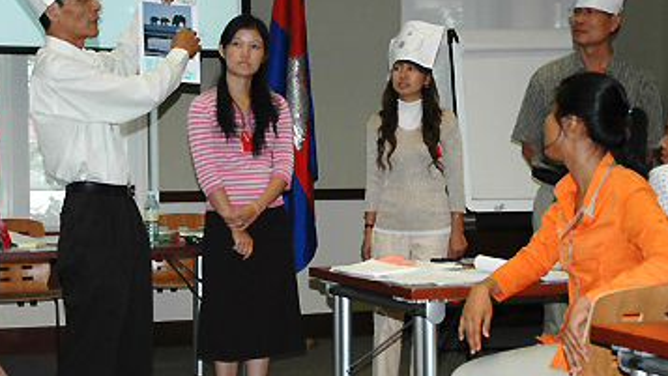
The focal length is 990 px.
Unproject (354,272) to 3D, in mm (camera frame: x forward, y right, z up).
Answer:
(3016, 62, -255)

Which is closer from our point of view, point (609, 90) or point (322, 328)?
point (609, 90)

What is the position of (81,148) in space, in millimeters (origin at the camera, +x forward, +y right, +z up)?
(2800, -722, 113)

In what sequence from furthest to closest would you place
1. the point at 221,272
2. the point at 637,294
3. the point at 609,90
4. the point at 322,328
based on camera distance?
1. the point at 322,328
2. the point at 221,272
3. the point at 609,90
4. the point at 637,294

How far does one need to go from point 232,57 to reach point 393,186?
0.88 m

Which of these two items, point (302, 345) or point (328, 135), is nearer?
point (302, 345)

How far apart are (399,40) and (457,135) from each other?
48cm

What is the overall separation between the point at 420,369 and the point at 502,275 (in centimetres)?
32

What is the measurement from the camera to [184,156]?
5.94 metres

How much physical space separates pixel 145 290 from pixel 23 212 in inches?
114

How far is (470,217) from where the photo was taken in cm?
591

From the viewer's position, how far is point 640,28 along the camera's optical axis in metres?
7.07

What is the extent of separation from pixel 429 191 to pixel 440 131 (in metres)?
0.26

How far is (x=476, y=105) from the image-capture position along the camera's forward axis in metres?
6.30

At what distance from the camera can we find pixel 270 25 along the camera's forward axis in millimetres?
5755

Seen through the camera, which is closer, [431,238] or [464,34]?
[431,238]

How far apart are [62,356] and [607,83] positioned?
1648 mm

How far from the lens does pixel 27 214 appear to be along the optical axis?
5.59 metres

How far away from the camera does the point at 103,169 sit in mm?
2810

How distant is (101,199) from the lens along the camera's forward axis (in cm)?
282

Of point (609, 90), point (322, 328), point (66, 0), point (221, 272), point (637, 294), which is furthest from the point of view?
point (322, 328)

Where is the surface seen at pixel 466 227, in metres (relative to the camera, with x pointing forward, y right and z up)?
(5.74, 0.75, -0.22)

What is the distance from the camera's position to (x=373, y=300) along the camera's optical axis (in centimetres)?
282
